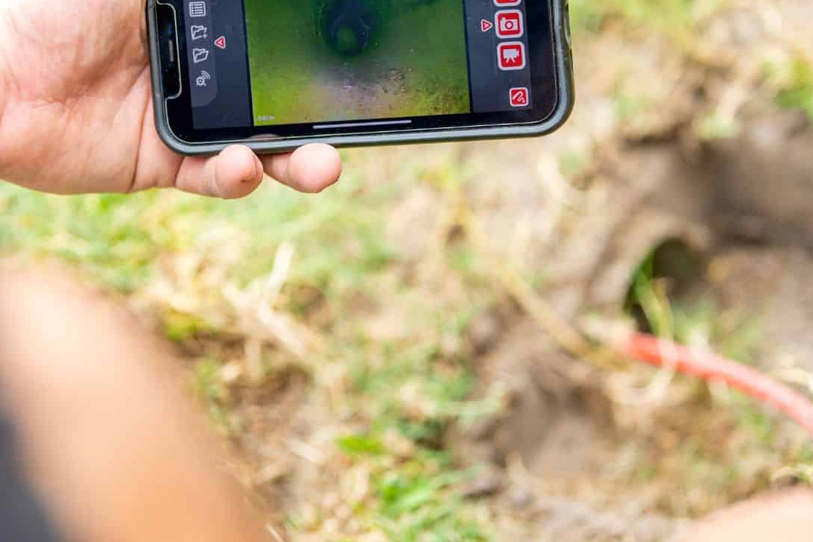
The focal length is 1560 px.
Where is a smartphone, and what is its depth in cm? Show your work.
Position in the image: (360, 36)
Opposite edges: (151, 48), (566, 22)
Span in pixels = √((566 - 151)² + (48 - 22)²) = 416 px
Actual span ≈ 15.4 cm
Depth = focal length × actual span / span in pixels = 1560 × 15.4 / 416 = 57.8 cm
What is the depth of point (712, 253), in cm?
70.9
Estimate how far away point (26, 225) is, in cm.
70.9
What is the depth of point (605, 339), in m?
0.663
